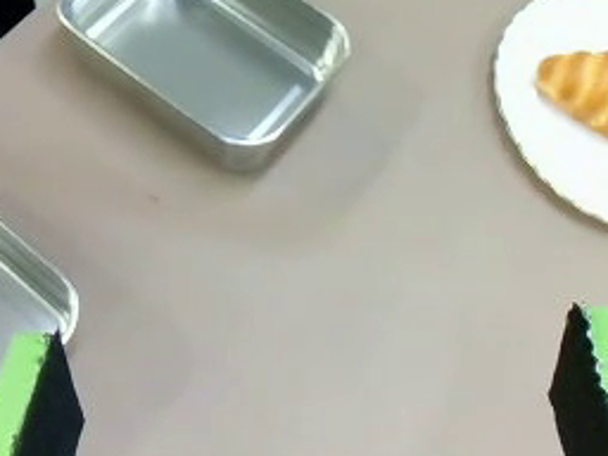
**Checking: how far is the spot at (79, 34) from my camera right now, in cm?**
54.6 centimeters

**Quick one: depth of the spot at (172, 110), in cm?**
54.9 centimeters

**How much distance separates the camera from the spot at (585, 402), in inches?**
5.0 inches

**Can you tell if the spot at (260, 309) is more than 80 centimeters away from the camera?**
no

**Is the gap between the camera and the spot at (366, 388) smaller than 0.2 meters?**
no

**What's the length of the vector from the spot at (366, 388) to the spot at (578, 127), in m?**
0.260 meters

